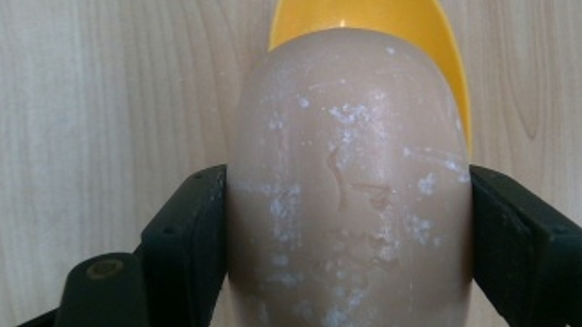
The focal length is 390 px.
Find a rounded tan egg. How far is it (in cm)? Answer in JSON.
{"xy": [349, 181], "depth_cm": 6.9}
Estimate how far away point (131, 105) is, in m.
0.189
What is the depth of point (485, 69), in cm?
20.8
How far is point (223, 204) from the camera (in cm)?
8.2
